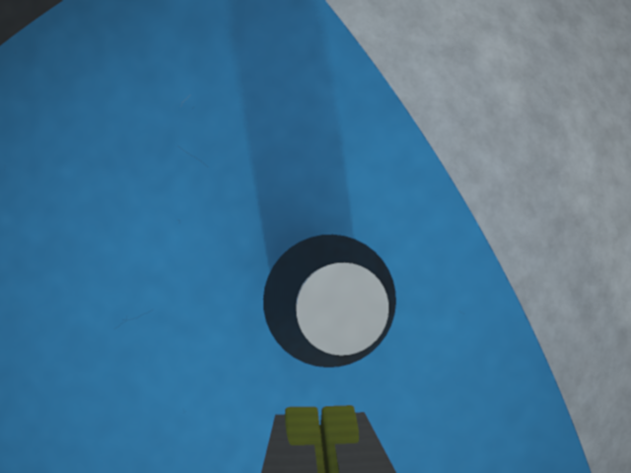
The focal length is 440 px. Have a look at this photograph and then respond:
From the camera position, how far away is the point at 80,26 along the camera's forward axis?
0.30 meters

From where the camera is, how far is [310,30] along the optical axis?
0.31 meters

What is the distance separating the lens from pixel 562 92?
3.348 ft

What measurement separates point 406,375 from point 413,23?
3.242 feet

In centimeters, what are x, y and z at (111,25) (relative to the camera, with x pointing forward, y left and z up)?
(30.4, 16.6, 17.7)

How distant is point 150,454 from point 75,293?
0.13 m

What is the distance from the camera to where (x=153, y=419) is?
10.90 inches

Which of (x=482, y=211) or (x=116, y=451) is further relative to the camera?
(x=482, y=211)

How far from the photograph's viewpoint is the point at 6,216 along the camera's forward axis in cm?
28.4

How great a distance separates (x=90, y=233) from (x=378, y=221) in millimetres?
207

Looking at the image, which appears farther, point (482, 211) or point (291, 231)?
point (482, 211)

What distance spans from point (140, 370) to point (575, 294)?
104.6cm

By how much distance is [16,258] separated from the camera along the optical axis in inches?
11.09

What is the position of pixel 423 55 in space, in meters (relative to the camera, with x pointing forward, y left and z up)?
(1.005, -0.276, 0.449)

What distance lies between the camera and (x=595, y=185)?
39.35 inches

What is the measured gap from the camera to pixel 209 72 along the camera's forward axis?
0.30 metres
